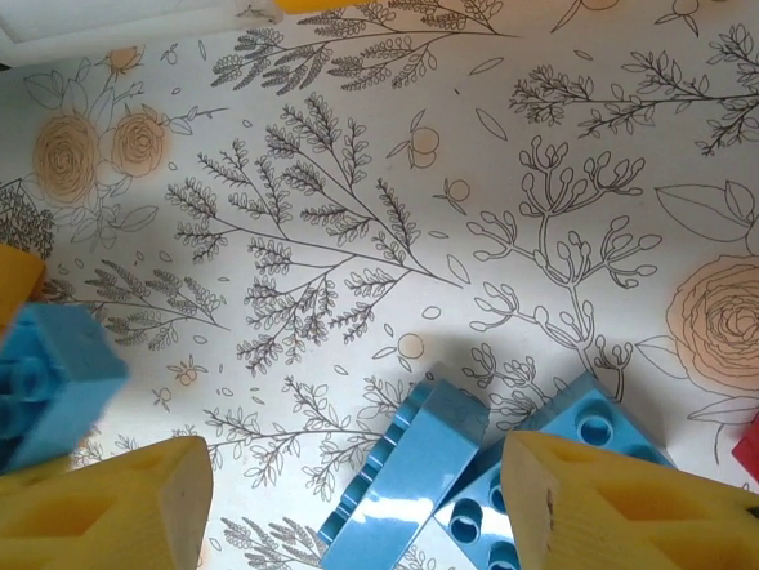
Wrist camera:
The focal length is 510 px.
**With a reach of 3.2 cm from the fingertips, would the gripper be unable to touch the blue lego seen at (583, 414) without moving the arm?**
Yep.

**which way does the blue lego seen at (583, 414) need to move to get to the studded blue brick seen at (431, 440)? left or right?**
Left.

